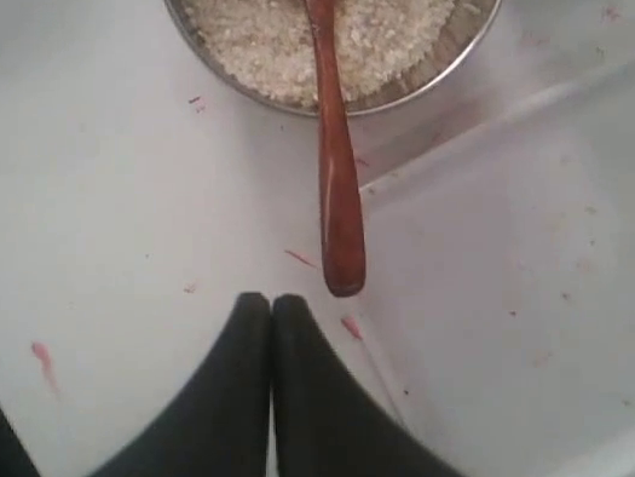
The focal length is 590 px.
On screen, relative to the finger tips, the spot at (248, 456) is lower.
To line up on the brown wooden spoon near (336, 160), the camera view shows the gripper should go up.
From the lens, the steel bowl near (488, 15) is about 230 mm away.
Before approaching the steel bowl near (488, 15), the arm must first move 86 mm to the right and 60 mm up.
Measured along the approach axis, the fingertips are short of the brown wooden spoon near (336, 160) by 101 mm.
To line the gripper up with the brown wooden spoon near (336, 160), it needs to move 26 mm to the right.
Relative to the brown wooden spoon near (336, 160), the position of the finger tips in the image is lower.
